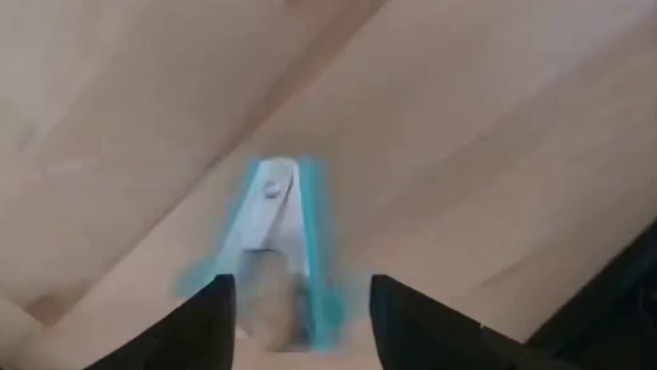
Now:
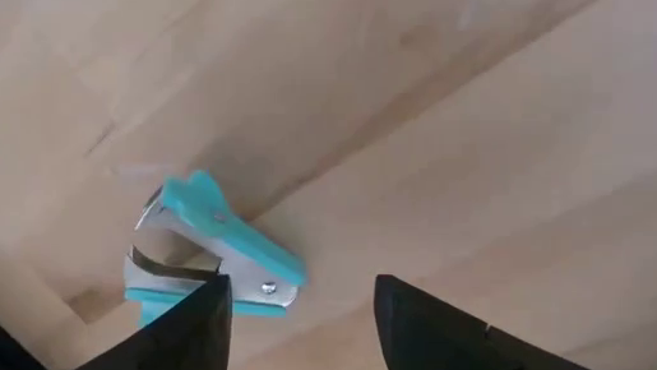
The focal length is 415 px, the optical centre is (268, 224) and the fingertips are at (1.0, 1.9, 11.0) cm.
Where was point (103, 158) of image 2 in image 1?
[32, 163]
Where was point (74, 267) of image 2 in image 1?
[24, 273]
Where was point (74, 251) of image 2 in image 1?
[21, 259]
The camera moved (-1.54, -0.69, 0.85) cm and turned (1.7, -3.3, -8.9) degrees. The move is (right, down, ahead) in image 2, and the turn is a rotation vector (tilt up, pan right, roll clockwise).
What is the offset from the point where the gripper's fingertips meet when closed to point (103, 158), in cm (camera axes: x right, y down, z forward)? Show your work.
Same point in image 1: (32, 163)
Lens distortion: small, but there's too little parallax to triangulate reliably
Depth ≈ 14.4 cm
Right of the camera = (x − centre x) × depth / focal length = (103 − 268) × 14.4 / 415 = -5.7 cm
Down from the camera = (y − centre y) × depth / focal length = (158 − 224) × 14.4 / 415 = -2.3 cm
From the fingertips = (right, down, depth) − fingertips = (-5.7, -2.3, 14.4) − (1.0, 1.9, 11.0) = (-6.7, -4.2, 3.4) cm
Between the fingers? no
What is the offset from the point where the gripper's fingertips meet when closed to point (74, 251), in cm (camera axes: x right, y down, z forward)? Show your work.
Same point in image 1: (21, 259)
Lens distortion: small, but there's too little parallax to triangulate reliably
Depth ≈ 16.6 cm
Right of the camera = (x − centre x) × depth / focal length = (74 − 268) × 16.6 / 415 = -7.8 cm
Down from the camera = (y − centre y) × depth / focal length = (251 − 224) × 16.6 / 415 = 1.1 cm
From the fingertips = (right, down, depth) − fingertips = (-7.8, 1.1, 16.6) − (1.0, 1.9, 11.0) = (-8.8, -0.8, 5.6) cm
Between the fingers? no
